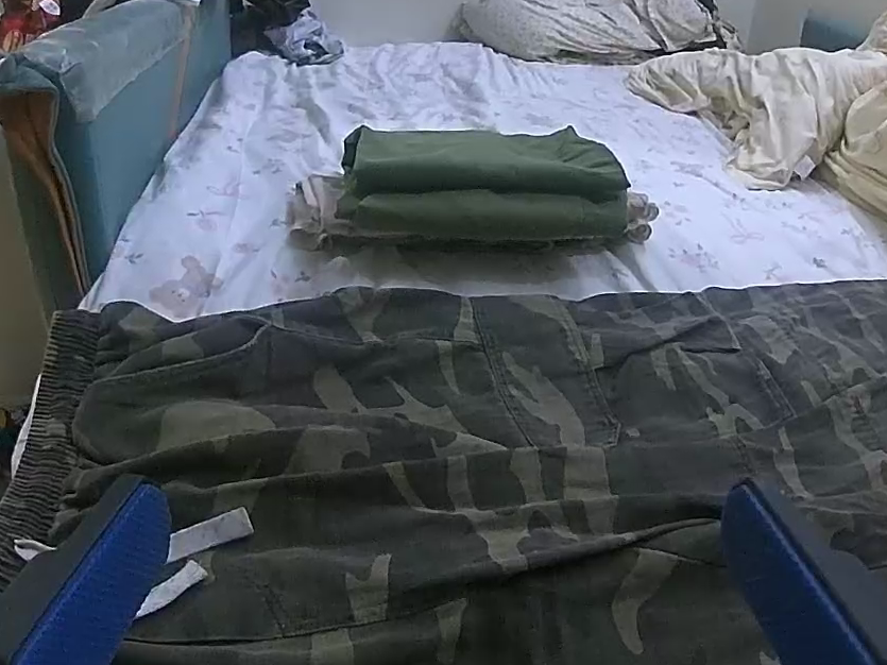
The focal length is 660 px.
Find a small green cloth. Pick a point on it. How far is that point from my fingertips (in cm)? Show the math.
Where the fingertips would meet: pixel (441, 466), depth ≈ 13.1 cm
Small green cloth: pixel (466, 214), depth ≈ 55.4 cm
Forward = object depth − fingertip depth = 55.4 − 13.1 = 42.3 cm
Right of the fingertips ≈ 2.1 cm
Down from the fingertips ≈ -10.4 cm
Distance = √(forward² + right² + down²) = √(42.3² + 2.1² + (-10.4)²) = 43.6 cm
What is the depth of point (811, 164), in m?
0.856
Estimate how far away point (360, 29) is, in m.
1.589
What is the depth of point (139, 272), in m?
0.523
